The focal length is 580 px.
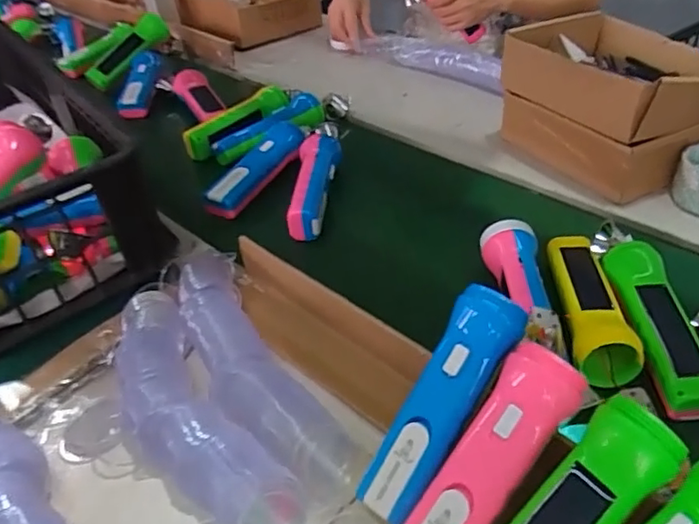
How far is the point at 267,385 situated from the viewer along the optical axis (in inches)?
17.38

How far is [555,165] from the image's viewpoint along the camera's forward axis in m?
0.710

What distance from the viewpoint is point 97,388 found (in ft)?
1.635

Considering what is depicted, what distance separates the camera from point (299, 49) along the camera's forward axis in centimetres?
111.3

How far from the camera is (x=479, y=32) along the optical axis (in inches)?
41.64

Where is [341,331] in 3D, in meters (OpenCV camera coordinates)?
(-0.005, 0.056, 0.493)

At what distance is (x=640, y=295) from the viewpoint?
1.594 feet

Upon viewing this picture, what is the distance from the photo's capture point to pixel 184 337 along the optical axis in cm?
51.9

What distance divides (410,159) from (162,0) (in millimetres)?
688

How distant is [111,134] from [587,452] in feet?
1.675

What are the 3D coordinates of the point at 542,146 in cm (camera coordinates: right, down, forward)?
(24.9, -15.0, 72.0)

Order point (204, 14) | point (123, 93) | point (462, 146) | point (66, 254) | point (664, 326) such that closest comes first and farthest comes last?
point (664, 326) < point (66, 254) < point (462, 146) < point (123, 93) < point (204, 14)

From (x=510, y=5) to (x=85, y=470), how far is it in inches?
37.87

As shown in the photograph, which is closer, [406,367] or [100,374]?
[406,367]

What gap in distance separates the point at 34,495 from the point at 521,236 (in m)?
0.422

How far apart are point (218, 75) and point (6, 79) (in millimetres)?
323

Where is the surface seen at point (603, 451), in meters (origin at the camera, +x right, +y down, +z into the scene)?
(0.143, 0.106, 0.323)

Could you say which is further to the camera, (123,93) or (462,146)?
(123,93)

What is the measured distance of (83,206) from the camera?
56.7 cm

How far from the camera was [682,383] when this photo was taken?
413 mm

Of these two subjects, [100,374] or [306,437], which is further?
[100,374]

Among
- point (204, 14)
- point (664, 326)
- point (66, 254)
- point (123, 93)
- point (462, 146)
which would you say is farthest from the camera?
point (204, 14)

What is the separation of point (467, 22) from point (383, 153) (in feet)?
1.132
